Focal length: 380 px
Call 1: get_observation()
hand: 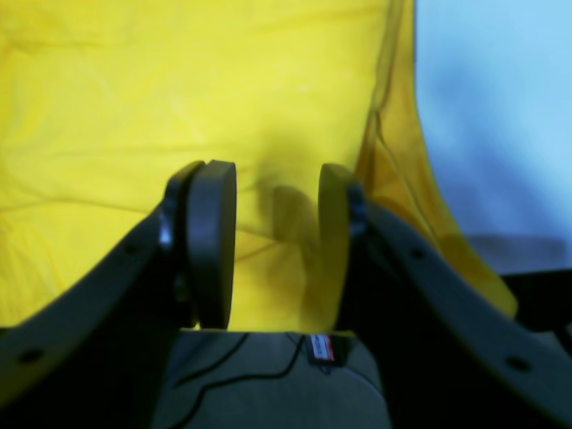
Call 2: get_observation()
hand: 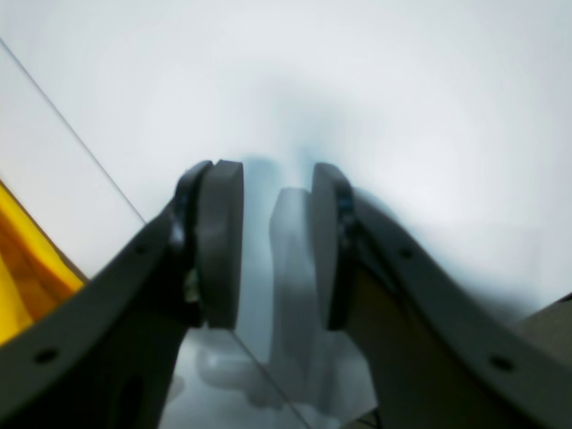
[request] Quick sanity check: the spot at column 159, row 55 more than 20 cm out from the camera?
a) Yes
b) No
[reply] b
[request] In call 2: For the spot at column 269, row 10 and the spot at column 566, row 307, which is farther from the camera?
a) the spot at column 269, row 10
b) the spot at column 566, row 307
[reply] b
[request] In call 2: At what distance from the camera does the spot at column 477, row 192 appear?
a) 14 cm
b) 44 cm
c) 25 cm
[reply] a
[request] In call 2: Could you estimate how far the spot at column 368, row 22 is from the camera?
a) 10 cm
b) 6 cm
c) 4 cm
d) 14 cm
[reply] d
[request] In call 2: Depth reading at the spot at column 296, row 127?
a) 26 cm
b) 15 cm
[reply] b
